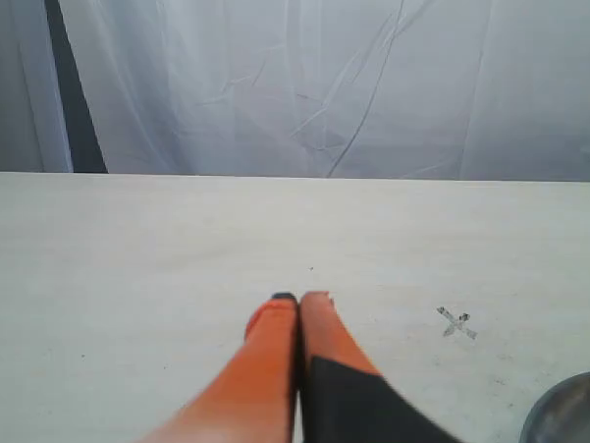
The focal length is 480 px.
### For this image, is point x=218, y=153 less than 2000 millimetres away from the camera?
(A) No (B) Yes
(B)

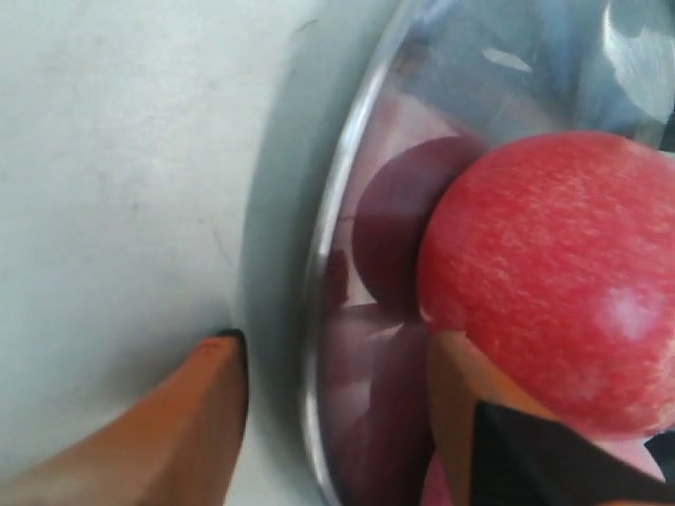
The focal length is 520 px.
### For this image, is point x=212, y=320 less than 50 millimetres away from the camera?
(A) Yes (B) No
(B)

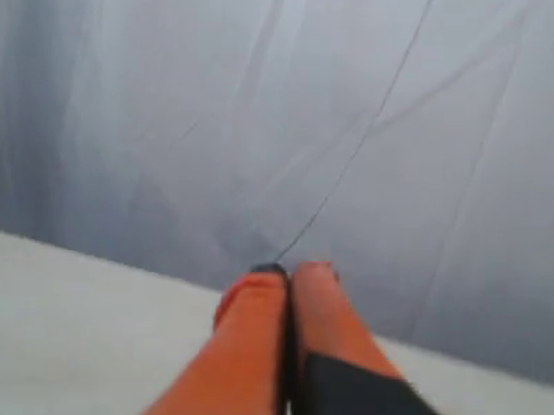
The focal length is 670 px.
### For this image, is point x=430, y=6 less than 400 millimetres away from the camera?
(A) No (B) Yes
(A)

